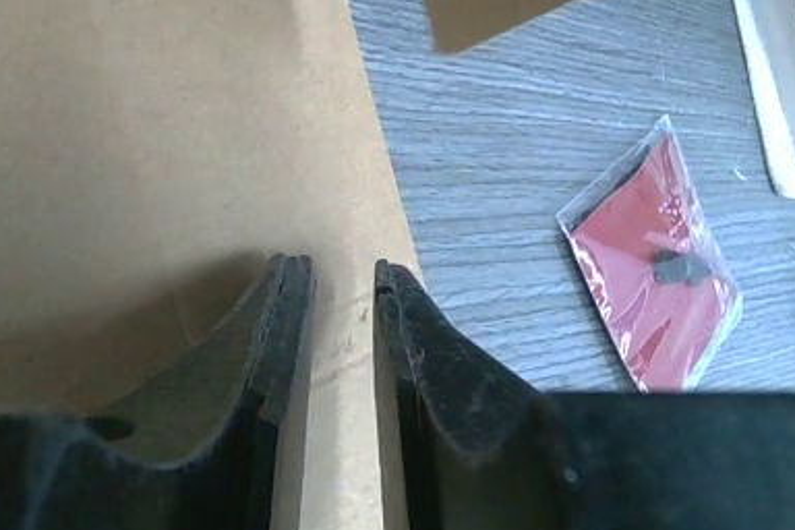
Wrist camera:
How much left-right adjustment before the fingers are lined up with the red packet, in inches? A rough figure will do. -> Right: 4in
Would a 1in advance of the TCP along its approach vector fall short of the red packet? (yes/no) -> Yes
